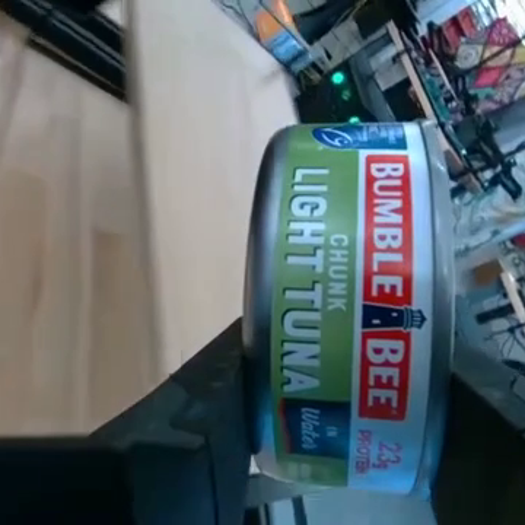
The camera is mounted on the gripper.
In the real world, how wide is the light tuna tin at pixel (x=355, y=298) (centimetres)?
3.5 cm.
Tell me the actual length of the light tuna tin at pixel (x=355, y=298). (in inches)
2.7 in.
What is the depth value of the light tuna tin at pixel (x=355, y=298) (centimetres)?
7.7 cm.
